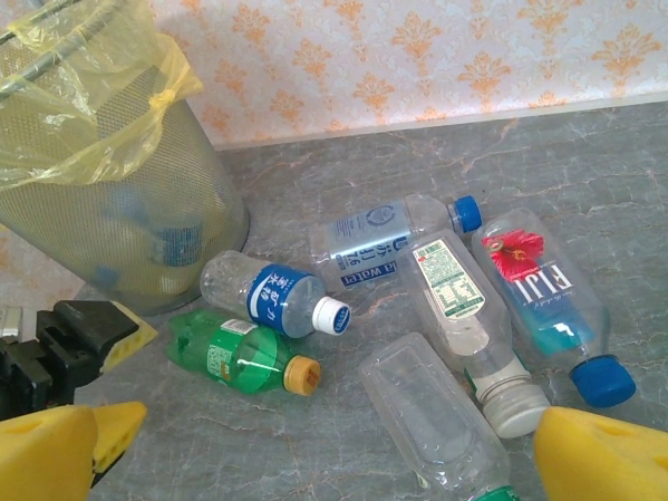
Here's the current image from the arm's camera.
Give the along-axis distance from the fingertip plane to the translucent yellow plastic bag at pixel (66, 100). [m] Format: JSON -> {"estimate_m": 0.275}
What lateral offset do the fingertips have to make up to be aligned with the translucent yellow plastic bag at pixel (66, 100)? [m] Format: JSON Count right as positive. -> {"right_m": -0.187}
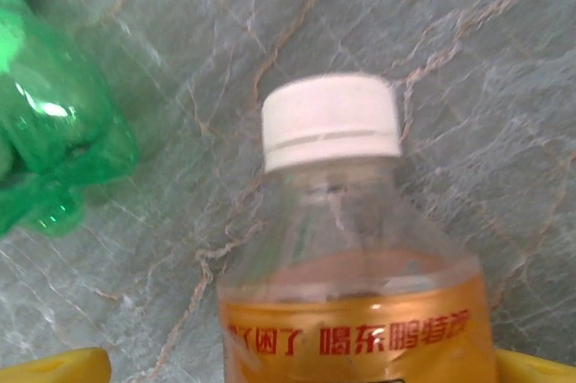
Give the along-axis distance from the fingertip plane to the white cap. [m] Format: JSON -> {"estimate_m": 0.019}
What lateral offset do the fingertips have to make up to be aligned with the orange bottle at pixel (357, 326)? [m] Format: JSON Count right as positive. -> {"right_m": 0.011}
